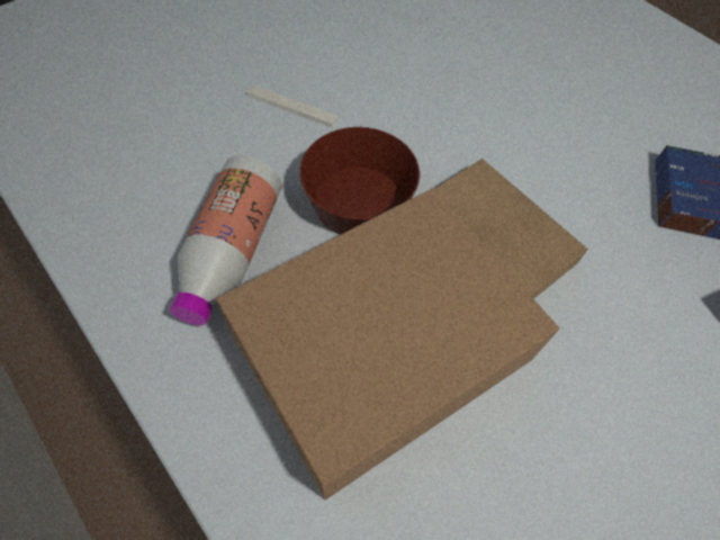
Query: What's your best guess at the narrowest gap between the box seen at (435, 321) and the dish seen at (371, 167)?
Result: 0.3 in.
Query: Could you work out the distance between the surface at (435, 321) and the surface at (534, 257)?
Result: 5.1 in.
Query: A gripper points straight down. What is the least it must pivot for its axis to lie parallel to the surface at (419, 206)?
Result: 90°.
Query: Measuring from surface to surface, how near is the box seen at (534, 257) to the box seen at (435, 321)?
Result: 0.4 in.
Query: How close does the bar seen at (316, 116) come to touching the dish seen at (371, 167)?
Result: 2.2 in.
